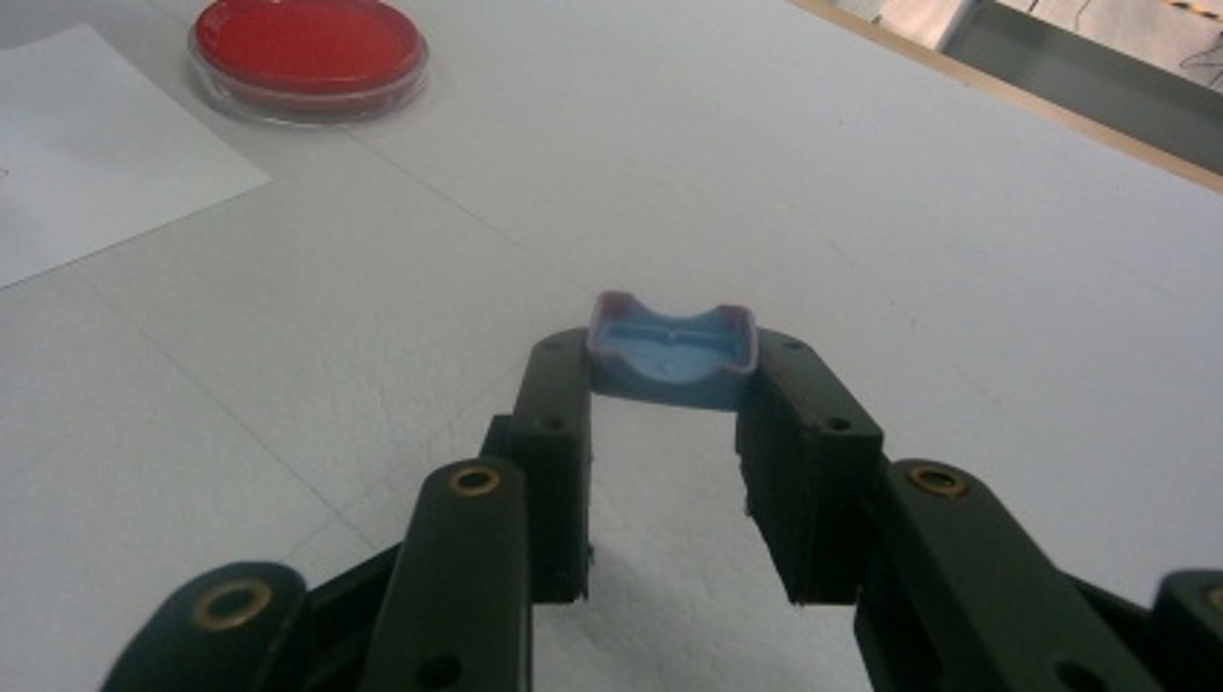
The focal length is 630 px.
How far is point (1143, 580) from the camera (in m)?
0.160
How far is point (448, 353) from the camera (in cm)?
16.4
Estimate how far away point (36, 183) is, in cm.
17.4
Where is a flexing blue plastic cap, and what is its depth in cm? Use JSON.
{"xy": [676, 361], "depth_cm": 8.3}
